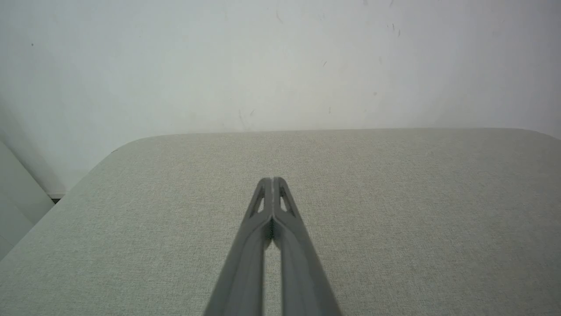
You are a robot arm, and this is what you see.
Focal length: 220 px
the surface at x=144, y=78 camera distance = 587 millimeters.
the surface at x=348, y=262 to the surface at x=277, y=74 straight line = 490 millimeters.
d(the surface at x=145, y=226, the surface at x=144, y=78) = 471 millimeters.
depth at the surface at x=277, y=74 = 586 millimeters.
